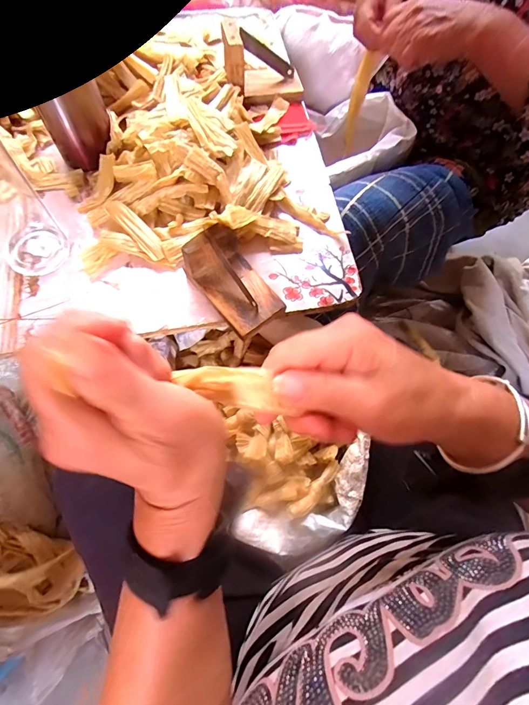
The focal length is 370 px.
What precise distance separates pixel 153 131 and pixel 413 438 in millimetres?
438

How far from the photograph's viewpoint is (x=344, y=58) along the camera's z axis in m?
0.656

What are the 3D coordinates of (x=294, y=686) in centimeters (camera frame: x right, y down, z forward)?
(1.5, 16.3, 17.9)

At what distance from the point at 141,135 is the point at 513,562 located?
0.515 m

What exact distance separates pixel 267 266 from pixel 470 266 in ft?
1.931

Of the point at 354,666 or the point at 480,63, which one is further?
the point at 480,63

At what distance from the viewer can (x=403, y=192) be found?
1.719 feet

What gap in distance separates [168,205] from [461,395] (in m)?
0.382

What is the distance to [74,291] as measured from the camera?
41.1 centimetres

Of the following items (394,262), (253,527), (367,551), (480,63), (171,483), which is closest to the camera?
(171,483)

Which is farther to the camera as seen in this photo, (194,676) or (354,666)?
(194,676)

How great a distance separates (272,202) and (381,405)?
345 mm

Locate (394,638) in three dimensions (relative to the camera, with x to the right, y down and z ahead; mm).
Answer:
(65, 143, 184)

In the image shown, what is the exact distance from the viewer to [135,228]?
422mm

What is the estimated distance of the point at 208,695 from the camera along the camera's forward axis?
0.210m

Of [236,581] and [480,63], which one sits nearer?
[236,581]

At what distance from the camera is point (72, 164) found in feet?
1.544

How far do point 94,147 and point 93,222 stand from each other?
9.7 cm

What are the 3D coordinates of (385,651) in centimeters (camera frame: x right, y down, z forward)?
(5.9, 14.5, 17.8)

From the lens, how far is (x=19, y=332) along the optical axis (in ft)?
1.268

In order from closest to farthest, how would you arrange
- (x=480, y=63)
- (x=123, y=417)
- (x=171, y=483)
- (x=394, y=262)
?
(x=123, y=417)
(x=171, y=483)
(x=480, y=63)
(x=394, y=262)

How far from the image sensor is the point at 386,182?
529 mm

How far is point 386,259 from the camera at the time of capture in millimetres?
634
